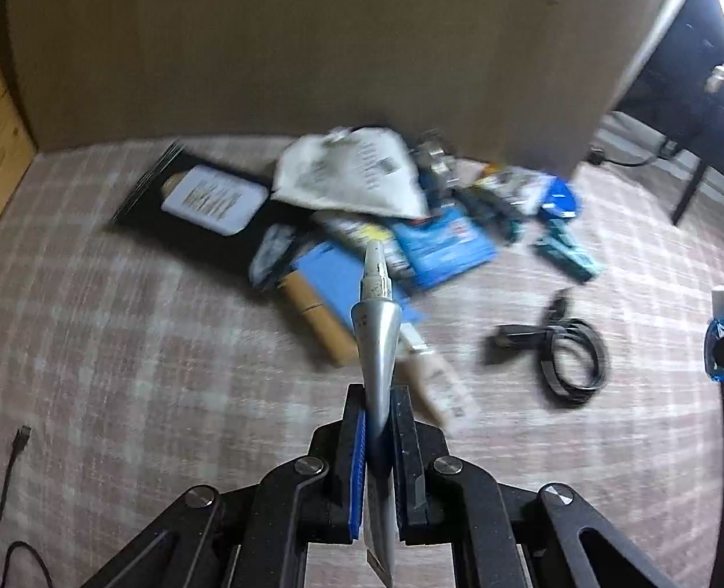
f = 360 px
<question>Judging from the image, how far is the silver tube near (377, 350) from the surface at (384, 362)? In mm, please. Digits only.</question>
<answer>5</answer>
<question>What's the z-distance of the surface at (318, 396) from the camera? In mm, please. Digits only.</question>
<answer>186</answer>
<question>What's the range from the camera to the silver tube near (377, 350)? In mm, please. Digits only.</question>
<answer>119</answer>
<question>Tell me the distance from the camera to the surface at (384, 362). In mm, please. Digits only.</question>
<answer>118</answer>
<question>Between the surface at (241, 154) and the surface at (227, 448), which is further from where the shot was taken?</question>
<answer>surface at (241, 154)</answer>
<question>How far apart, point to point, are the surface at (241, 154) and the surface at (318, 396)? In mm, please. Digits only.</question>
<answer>194</answer>
